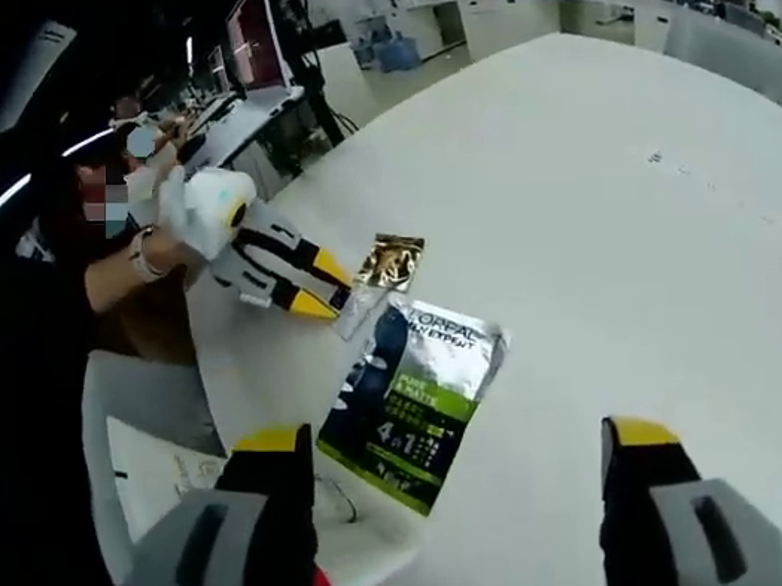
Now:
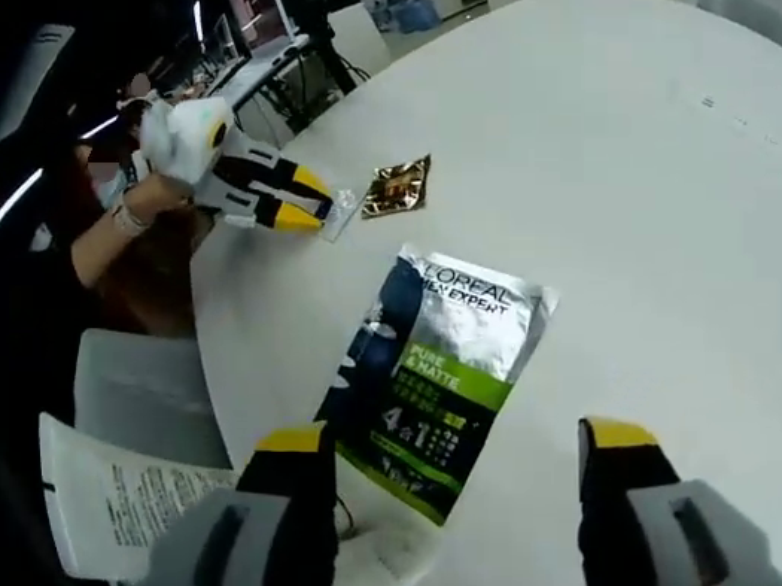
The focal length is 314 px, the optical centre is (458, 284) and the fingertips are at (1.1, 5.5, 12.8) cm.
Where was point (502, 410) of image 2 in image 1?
[471, 422]
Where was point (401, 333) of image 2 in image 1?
[391, 364]
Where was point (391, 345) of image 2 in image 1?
[382, 374]
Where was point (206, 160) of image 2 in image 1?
[224, 239]
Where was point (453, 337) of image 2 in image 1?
[432, 367]
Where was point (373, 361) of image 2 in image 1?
[368, 387]
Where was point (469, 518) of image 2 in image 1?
[449, 507]
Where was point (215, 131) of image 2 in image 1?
[234, 212]
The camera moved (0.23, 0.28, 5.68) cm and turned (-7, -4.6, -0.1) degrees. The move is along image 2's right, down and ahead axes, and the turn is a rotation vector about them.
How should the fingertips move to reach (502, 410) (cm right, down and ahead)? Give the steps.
In image 1: (471, 422)
Lens distortion: too large to triangulate
Depth: about 16.3 cm
Right of the camera: about 2.5 cm
Down from the camera: about 7.0 cm
From the fingertips = (right, down, depth) - fingertips = (2.5, 7.0, 16.3) - (1.1, 5.5, 12.8) = (1.4, 1.5, 3.5) cm
If I closed now, would that point be between the fingertips? no
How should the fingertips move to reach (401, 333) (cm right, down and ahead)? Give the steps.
In image 1: (391, 364)
Lens distortion: too large to triangulate
Depth: about 20.0 cm
Right of the camera = (x - centre x) * depth / focal length = (401 - 458) * 20.0 / 314 = -3.6 cm
Down from the camera = (y - centre y) * depth / focal length = (333 - 284) * 20.0 / 314 = 3.1 cm
From the fingertips = (right, down, depth) - fingertips = (-3.6, 3.1, 20.0) - (1.1, 5.5, 12.8) = (-4.7, -2.4, 7.2) cm
If I closed now, would that point be between the fingertips? no
